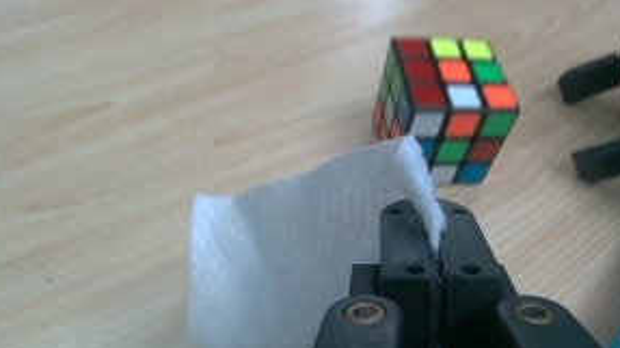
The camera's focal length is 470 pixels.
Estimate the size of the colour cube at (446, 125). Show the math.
True size ≈ 7.7 cm
Edge pixels: (446, 37), (446, 182)
Apparent size = 182 - 37 = 145 px
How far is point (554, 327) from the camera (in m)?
0.068
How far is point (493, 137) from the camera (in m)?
0.239
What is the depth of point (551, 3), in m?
0.411
